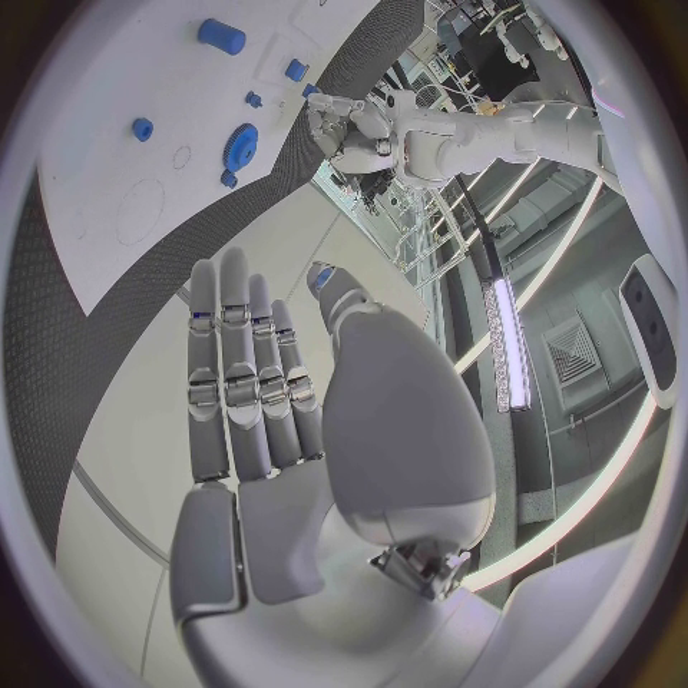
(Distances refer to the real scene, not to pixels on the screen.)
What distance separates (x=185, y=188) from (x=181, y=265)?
14.7 centimetres

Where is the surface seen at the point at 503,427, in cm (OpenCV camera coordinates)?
(189.0, 76.1, 165.2)

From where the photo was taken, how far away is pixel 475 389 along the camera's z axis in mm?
2117

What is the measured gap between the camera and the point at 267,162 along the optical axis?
315 millimetres

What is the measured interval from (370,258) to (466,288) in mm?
2325

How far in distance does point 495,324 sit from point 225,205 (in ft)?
2.62

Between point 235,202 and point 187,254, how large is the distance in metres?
0.13

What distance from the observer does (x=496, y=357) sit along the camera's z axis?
1.659 ft

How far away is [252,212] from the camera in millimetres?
447

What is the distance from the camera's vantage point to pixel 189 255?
11.22 inches

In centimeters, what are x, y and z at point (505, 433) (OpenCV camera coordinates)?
(188.4, 80.3, 161.3)

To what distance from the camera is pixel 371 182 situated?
1.71m

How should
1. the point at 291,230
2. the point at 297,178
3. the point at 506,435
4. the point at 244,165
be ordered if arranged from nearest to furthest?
the point at 244,165
the point at 297,178
the point at 291,230
the point at 506,435

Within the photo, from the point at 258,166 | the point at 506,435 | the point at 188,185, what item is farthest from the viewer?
the point at 506,435

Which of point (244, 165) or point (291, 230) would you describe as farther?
point (291, 230)

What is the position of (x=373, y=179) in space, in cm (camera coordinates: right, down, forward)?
(36.6, -135.0, 169.9)

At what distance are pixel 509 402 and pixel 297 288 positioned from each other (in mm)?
1247

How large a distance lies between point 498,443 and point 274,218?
274.0cm

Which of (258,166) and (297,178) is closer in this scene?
(258,166)

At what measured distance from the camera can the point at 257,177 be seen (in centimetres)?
32.4

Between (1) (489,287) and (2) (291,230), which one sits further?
(2) (291,230)

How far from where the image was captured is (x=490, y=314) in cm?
54.5

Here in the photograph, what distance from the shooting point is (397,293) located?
57.04 inches
